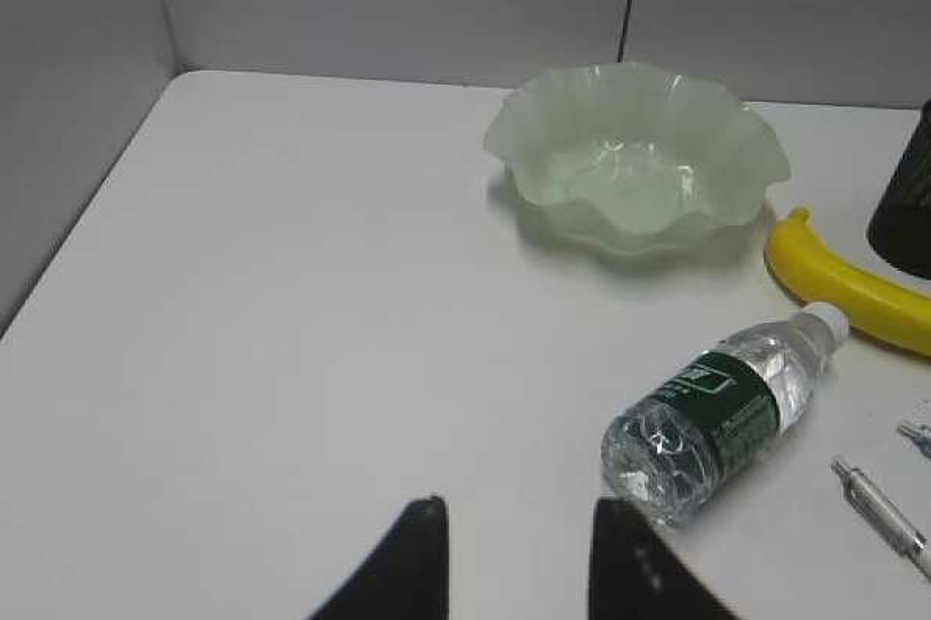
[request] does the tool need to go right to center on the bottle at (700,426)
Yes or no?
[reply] yes
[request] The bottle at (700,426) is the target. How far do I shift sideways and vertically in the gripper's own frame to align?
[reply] 0.092 m to the right; 0.096 m down
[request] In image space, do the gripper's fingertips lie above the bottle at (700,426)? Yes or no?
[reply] no
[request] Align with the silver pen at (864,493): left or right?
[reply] right
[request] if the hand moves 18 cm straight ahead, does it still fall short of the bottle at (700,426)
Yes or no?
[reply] yes
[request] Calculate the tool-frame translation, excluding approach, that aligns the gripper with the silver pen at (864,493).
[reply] 0.189 m to the right; 0.148 m down
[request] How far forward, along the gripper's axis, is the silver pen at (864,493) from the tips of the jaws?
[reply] about 0.256 m
